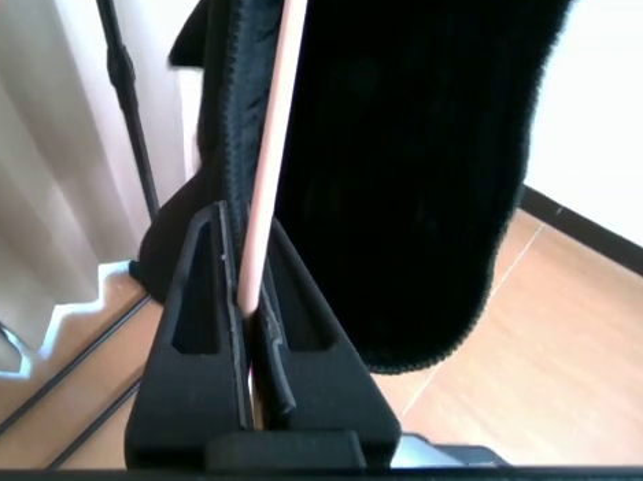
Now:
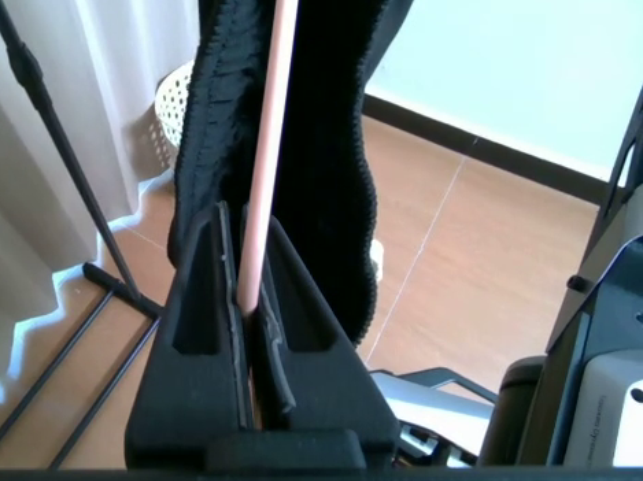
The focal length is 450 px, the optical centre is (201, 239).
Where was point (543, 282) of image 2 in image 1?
[614, 377]
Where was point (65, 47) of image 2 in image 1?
[156, 48]
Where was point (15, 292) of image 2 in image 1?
[61, 275]
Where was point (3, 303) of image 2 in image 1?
[48, 283]
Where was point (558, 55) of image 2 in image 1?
out of view
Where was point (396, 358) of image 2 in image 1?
[433, 424]
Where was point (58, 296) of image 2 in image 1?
[100, 288]
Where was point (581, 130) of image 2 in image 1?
out of view
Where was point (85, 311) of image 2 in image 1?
[124, 308]
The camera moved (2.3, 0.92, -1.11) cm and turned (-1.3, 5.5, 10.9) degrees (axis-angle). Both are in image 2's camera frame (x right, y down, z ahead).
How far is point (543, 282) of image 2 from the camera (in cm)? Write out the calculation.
Match in image 1: (614, 377)
Lens distortion: too large to triangulate
Depth ≈ 120.0 cm
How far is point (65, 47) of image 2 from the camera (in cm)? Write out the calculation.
Match in image 1: (156, 48)
Lens distortion: small
Corrected for the turn = (156, 48) rotated by (1.3, -5.5, -10.9) degrees = (74, 49)
Disparity in x = 74 - 65 = 9 px, too small to triangulate
Depth ≈ 87.5 cm
